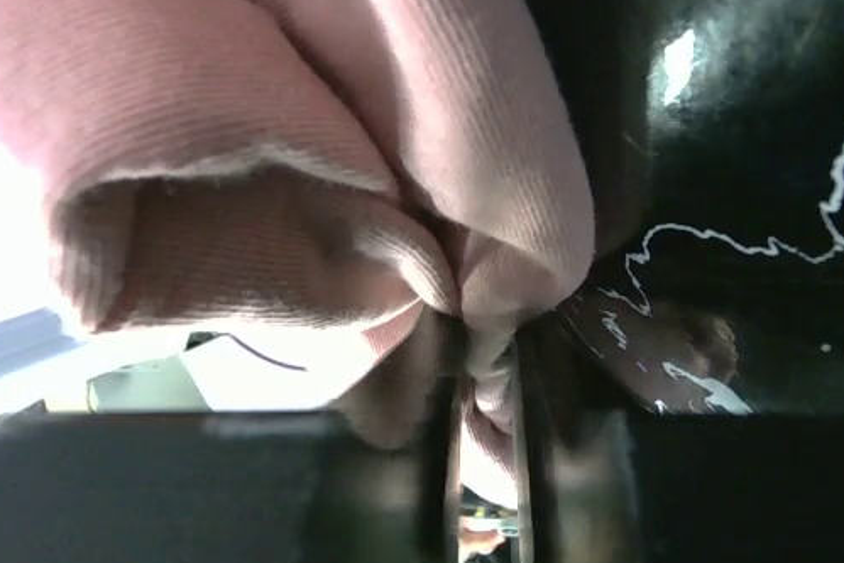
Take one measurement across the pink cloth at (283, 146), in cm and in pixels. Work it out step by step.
Real size: about 5.3 cm
Opposite edges: (5, 146), (575, 146)
Size in the image = 575 - 5 = 570 px
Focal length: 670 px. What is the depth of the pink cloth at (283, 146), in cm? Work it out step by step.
Distance from the camera = focal length * real size / size in the image = 670 * 5.3 / 570 = 6.2 cm
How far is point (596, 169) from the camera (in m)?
0.09
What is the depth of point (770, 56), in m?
0.05
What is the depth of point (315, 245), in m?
0.09
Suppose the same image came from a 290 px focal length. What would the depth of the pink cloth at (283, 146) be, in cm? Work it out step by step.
Distance from the camera = focal length * real size / size in the image = 290 * 5.3 / 570 = 2.7 cm
